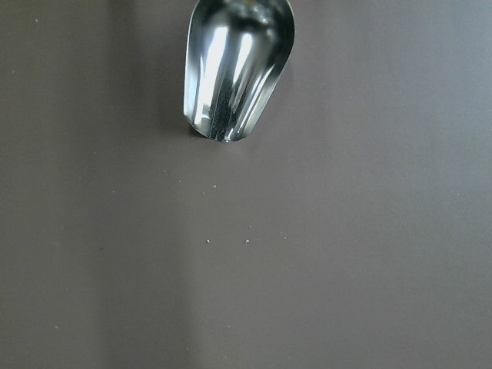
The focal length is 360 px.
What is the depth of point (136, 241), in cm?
35.8
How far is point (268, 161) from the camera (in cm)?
36.2
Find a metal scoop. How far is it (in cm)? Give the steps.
Pixel: (240, 38)
Edges: (186, 66), (280, 72)
Span in the image = √((280 − 186)² + (72 − 66)²) = 94 px
Real span ≈ 8.9 cm
Depth = focal length × real span ÷ span in the image = 360 × 8.9 ÷ 94 = 34.1 cm
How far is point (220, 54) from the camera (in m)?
0.338
